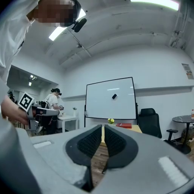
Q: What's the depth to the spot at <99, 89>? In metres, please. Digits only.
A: 1.41
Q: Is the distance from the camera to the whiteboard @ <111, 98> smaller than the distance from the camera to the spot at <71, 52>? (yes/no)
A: yes
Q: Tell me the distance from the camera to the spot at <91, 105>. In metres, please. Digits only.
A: 1.43
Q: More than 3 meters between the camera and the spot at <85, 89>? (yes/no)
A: no
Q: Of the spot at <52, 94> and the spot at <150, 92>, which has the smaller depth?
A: spot at <150, 92>
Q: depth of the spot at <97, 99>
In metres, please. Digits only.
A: 1.39
